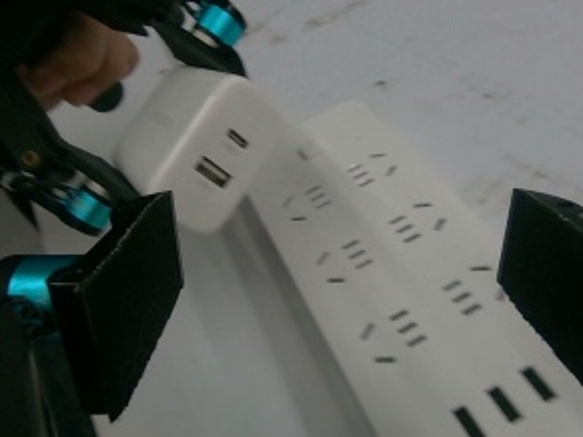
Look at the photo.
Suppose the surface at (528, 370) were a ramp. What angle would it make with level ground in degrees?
1

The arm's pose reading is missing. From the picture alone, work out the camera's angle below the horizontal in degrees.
48

